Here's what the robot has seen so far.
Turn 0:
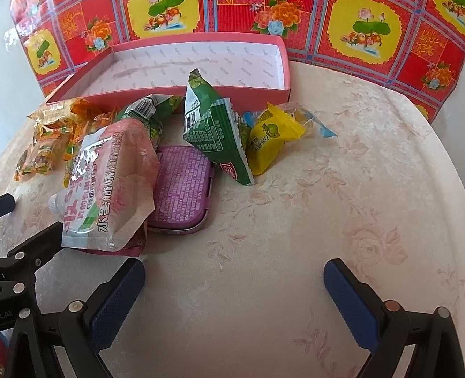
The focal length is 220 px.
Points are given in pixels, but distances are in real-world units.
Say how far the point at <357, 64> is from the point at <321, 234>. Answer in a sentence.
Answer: The segment joining the point at <357, 64> and the point at <321, 234> has a length of 11.5 in.
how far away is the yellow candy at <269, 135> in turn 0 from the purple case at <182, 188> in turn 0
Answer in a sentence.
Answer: Measured point to point, the purple case at <182, 188> in turn 0 and the yellow candy at <269, 135> in turn 0 are 2.4 in apart.
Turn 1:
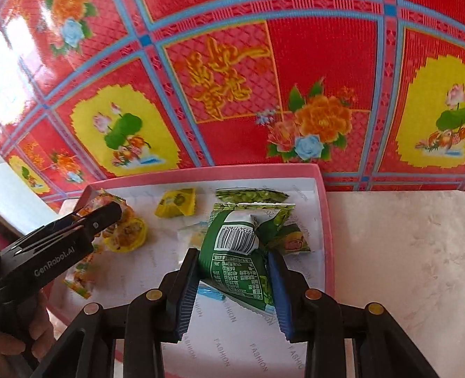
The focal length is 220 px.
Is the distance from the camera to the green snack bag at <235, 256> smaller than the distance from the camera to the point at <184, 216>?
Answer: Yes
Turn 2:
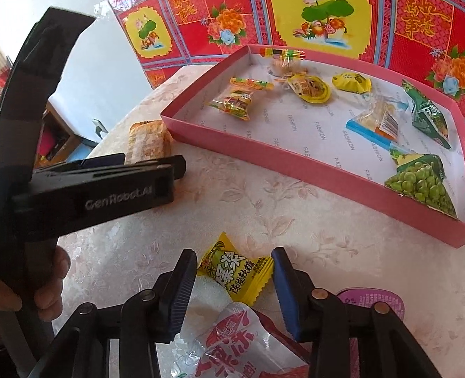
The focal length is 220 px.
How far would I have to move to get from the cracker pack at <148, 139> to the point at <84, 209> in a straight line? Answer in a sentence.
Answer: The actual distance between the cracker pack at <148, 139> and the point at <84, 209> is close to 4.9 in.
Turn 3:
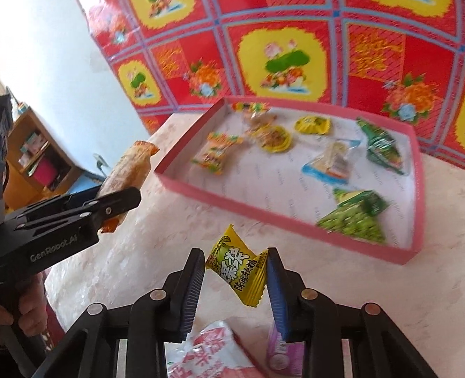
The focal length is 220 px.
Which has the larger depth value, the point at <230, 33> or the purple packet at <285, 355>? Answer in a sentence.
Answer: Comparing the purple packet at <285, 355> and the point at <230, 33>, the more distant object is the point at <230, 33>.
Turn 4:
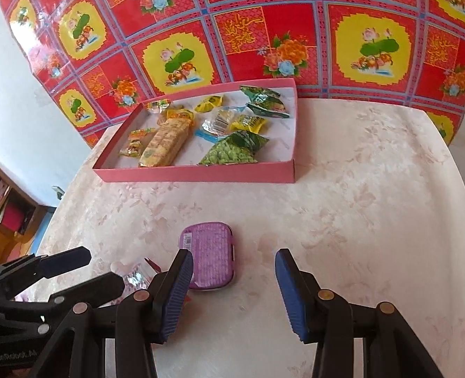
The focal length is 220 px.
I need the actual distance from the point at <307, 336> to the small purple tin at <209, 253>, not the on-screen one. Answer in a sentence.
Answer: distance from the point at <307, 336> to the small purple tin at <209, 253> is roughly 4.6 in
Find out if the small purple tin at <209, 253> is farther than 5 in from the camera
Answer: Yes
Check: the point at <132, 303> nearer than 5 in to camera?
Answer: Yes
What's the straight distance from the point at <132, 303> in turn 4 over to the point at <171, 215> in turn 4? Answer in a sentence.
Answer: In the real scene, the point at <132, 303> in turn 4 and the point at <171, 215> in turn 4 are separated by 6.1 in, point to point.
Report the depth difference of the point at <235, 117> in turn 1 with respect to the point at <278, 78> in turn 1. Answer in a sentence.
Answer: From the viewpoint, the point at <235, 117> in turn 1 is farther than the point at <278, 78> in turn 1 by approximately 1.2 in.
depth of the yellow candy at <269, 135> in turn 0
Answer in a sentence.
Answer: The yellow candy at <269, 135> in turn 0 has a depth from the camera of 5.1 in.
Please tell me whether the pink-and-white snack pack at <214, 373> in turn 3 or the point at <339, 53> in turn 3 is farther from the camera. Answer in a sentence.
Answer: Of the pink-and-white snack pack at <214, 373> in turn 3 and the point at <339, 53> in turn 3, the more distant from the viewpoint is the point at <339, 53> in turn 3.
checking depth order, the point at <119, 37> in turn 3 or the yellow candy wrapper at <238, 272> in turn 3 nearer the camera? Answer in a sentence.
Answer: Between the yellow candy wrapper at <238, 272> in turn 3 and the point at <119, 37> in turn 3, the nearer to the camera turns out to be the yellow candy wrapper at <238, 272> in turn 3.
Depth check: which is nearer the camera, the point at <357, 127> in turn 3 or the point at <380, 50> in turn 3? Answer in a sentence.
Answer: Depth-wise, of the point at <357, 127> in turn 3 and the point at <380, 50> in turn 3, the nearer is the point at <380, 50> in turn 3.
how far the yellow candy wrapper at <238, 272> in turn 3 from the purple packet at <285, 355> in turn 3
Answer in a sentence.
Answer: Going straight from the yellow candy wrapper at <238, 272> in turn 3 to the purple packet at <285, 355> in turn 3 covers 3.0 in.
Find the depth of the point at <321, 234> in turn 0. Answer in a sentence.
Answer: In camera coordinates, the point at <321, 234> in turn 0 has a depth of 4.8 in.
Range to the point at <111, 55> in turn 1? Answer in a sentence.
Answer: The camera is separated from the point at <111, 55> in turn 1 by 4.4 in.
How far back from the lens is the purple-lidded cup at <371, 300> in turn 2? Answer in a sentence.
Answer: The depth of the purple-lidded cup at <371, 300> in turn 2 is 3.2 in.
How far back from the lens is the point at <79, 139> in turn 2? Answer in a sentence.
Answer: In camera coordinates, the point at <79, 139> in turn 2 has a depth of 54.5 in.
